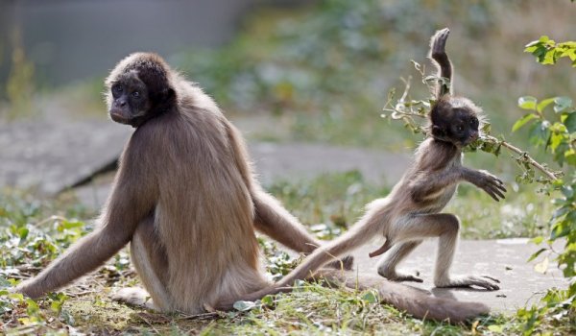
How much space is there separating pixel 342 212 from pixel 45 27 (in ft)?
88.1

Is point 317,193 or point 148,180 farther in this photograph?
point 317,193

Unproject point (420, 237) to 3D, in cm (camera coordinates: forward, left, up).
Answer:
(1199, -85, -45)

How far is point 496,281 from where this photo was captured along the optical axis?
12687mm

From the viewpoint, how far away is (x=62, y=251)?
1458 cm

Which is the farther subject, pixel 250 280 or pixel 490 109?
pixel 490 109

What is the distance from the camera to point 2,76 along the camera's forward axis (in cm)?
3894

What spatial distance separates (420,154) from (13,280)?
9.74 ft

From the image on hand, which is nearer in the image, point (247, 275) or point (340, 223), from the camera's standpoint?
point (247, 275)

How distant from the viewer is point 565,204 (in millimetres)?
10211

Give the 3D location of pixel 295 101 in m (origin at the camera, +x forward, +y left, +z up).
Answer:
(31.42, -0.12, 1.13)

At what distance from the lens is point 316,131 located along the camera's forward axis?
2820cm

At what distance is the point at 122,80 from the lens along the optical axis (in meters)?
12.4

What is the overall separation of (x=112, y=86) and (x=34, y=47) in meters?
28.7

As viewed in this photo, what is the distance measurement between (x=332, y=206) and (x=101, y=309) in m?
6.77

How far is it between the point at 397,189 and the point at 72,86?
81.6 ft

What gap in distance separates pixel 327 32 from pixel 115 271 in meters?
21.6

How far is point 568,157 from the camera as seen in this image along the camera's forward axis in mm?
10406

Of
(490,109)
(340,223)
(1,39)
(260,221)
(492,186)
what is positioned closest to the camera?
(492,186)

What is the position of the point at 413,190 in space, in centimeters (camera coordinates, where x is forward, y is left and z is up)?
(1187, -80, -14)

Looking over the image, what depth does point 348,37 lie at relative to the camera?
3531 centimetres

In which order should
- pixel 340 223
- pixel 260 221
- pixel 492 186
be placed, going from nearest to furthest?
pixel 492 186 < pixel 260 221 < pixel 340 223

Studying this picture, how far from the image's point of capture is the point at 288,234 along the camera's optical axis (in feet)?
43.9
